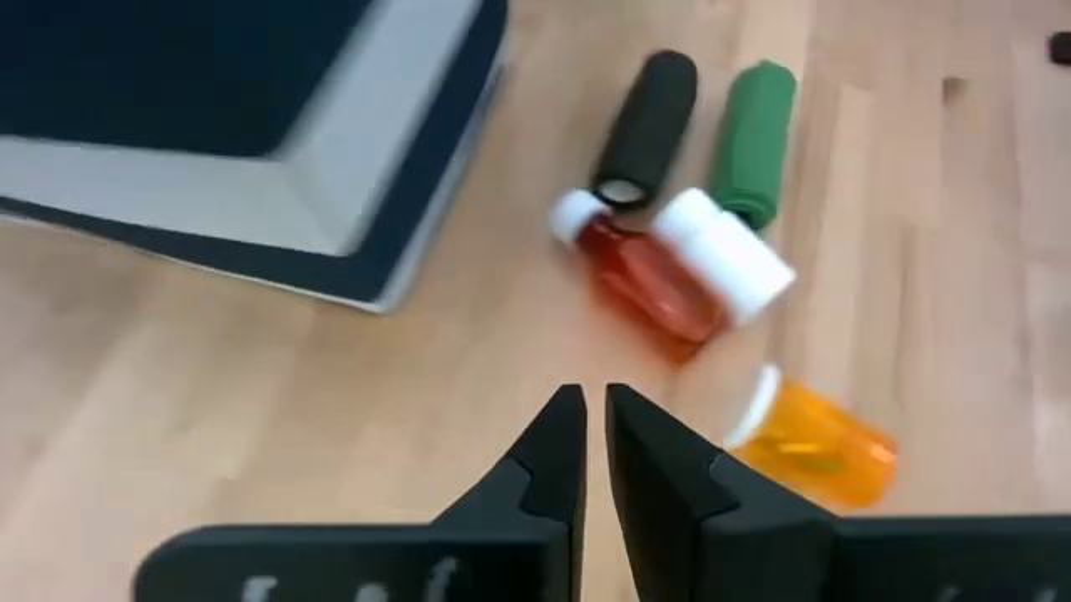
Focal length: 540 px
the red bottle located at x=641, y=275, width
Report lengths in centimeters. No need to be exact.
4 cm or so.

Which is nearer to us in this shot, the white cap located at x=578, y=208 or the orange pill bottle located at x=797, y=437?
The closer one is the orange pill bottle.

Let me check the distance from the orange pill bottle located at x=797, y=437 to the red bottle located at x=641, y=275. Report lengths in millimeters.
105 mm or so.

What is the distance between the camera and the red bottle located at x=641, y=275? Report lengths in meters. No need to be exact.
It's about 0.28 m away.

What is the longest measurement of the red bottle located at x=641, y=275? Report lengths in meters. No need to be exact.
0.11 m, roughly.

